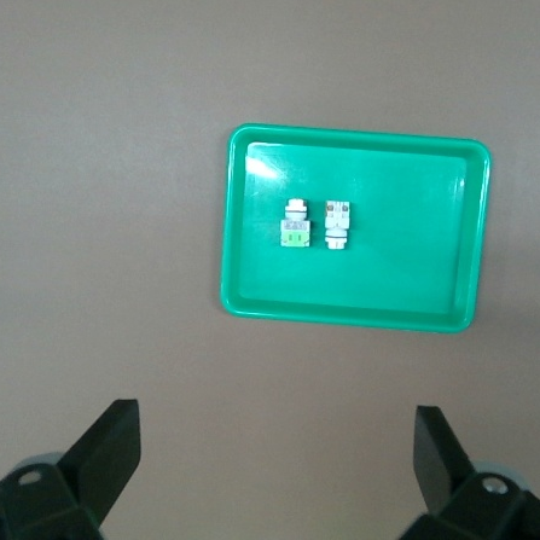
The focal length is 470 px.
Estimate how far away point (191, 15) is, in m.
0.606
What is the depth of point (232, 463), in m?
0.678
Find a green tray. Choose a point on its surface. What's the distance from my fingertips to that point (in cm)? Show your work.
Where the fingertips would meet: at (277, 432), depth ≈ 16.4 cm
Green tray: at (436, 286), depth ≈ 64.1 cm
Forward = object depth - fingertip depth = 64.1 - 16.4 = 47.7 cm
Right of the fingertips ≈ 18.8 cm
Down from the fingertips ≈ -1.9 cm
Total distance = sqrt(forward^2 + right^2 + down^2) = sqrt(47.7^2 + 18.8^2 + (-1.9)^2) = 51.3 cm
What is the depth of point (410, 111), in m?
0.615
